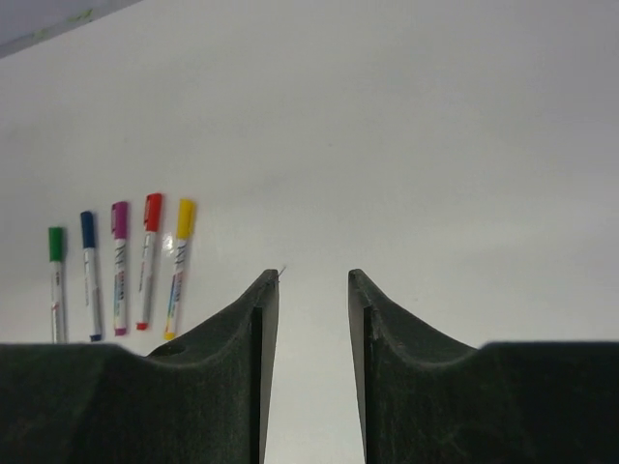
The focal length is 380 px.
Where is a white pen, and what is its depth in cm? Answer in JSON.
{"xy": [156, 198], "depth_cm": 39.6}
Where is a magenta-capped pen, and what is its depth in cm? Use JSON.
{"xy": [119, 208], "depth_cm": 40.2}
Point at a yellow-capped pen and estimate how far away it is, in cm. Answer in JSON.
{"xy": [188, 207], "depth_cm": 38.3}
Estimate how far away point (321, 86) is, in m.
0.37
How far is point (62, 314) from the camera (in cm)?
40.6
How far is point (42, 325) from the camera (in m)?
0.41
